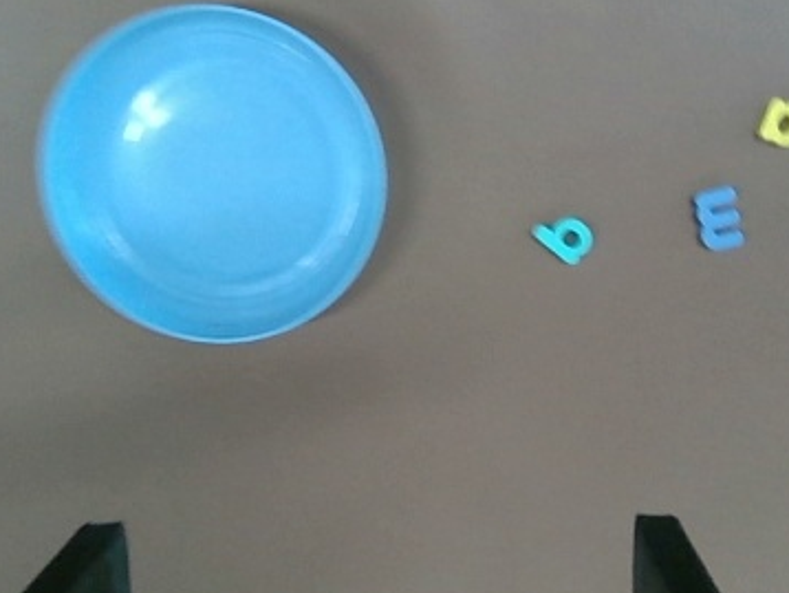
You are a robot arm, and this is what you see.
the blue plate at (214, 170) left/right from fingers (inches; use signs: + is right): -4.9
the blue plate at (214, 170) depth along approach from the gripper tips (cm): 35.4
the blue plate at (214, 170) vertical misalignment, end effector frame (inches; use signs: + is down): -2.2
